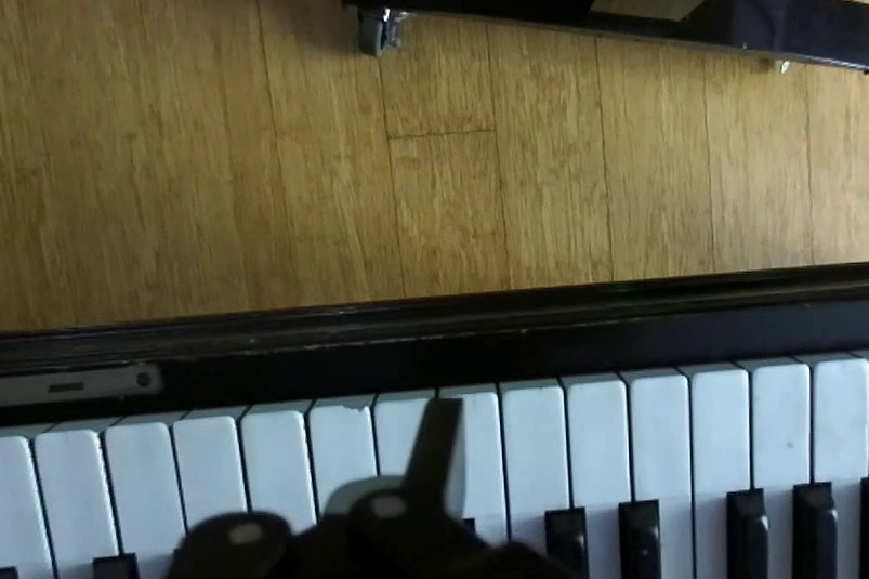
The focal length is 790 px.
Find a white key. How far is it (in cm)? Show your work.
Position in the image: (598, 425)
Edges: (572, 492), (630, 487)
Apparent span = sqrt((630 - 572)**2 + (492 - 487)**2) = 58 px
True span ~ 2.2 cm
Distance = focal length * true span / apparent span = 790 * 2.2 / 58 = 30.0 cm
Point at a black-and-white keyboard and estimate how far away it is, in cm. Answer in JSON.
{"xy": [675, 471], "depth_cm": 29.7}
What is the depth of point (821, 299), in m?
0.31
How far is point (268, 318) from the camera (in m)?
0.33
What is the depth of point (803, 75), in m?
1.01
